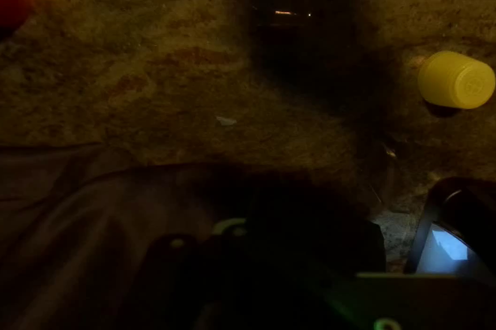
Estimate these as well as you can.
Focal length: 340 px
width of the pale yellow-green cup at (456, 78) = 2.7 inches
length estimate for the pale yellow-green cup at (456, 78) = 3.9 inches
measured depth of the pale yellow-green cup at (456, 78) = 16.5 inches
